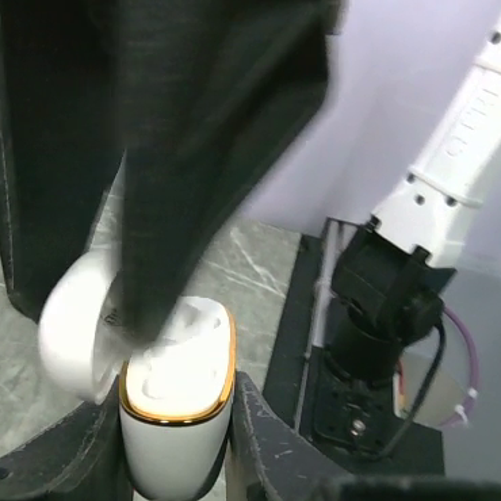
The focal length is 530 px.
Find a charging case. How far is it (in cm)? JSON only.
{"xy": [176, 385], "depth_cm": 10.3}
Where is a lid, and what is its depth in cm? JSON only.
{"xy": [83, 344], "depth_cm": 10.6}
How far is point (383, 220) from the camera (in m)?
0.40
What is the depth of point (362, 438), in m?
0.44
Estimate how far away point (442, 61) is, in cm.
58.3
